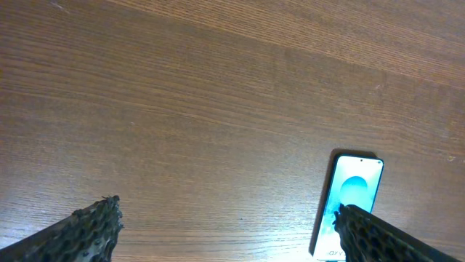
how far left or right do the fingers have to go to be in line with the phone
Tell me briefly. From here, 0.171 meters to the right.
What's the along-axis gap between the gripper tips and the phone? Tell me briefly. About 0.194 meters along the axis.
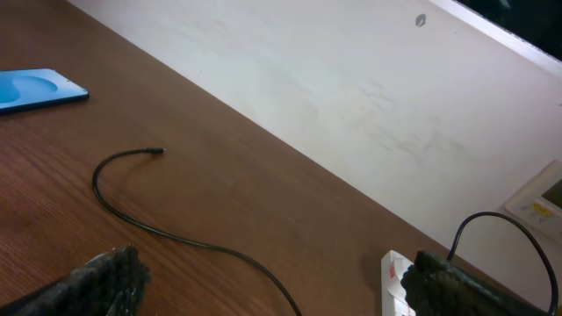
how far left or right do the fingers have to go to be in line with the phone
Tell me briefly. From here, 0.314 meters to the left.
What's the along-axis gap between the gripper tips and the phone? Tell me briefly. About 0.290 meters along the axis.
